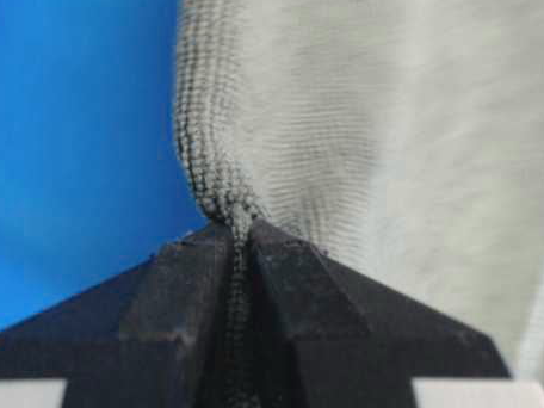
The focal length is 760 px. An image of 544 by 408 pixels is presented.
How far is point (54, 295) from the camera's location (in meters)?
0.260

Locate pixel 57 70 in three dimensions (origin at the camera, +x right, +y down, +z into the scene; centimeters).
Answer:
(-7.6, -4.7, 26.5)

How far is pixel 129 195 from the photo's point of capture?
26.6 cm

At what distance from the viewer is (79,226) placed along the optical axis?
0.263m

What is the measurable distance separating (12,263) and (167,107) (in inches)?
3.04

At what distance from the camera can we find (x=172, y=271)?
110mm

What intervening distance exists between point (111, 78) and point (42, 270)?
7.2 cm

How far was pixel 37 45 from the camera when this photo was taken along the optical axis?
26.5cm

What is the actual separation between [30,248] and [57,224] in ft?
0.041

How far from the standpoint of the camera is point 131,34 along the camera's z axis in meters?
0.269

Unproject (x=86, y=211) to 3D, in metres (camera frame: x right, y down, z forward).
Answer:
(-0.065, 0.003, 0.264)

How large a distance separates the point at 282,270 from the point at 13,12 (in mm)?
195

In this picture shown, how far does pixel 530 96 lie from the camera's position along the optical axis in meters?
0.251

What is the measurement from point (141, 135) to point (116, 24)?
0.041m

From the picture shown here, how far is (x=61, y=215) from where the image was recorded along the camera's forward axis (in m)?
0.263

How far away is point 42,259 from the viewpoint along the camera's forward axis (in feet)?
0.855

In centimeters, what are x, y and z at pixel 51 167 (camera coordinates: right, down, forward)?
(-7.7, -1.3, 26.3)
